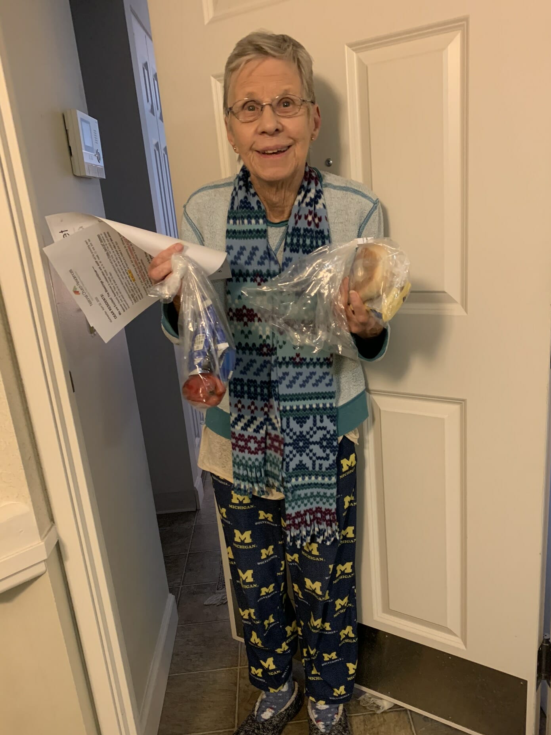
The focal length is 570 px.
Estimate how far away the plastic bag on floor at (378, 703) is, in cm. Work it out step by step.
Edges: (358, 699), (391, 709)
Actual size ≈ 9.1 cm
Apparent size = √((391 − 358)² + (709 − 699)²) = 34 px
Depth = focal length × actual size / apparent size = 570 × 9.1 / 34 = 152.6 cm
